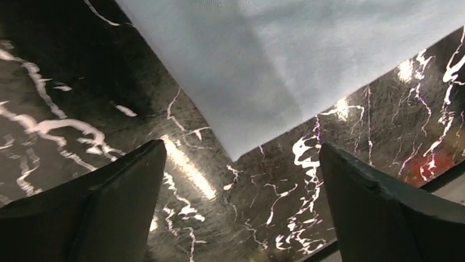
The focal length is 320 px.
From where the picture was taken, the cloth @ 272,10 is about 13 centimeters away.
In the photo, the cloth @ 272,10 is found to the right of the gripper.
